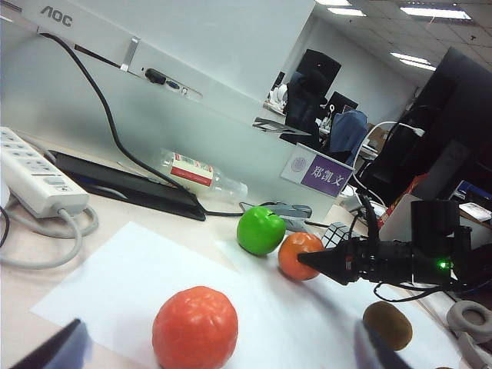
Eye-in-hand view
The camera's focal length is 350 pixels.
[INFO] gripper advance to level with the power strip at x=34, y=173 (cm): 31
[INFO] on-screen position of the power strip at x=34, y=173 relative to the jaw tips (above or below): above
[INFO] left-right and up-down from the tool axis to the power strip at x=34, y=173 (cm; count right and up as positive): -25, -11
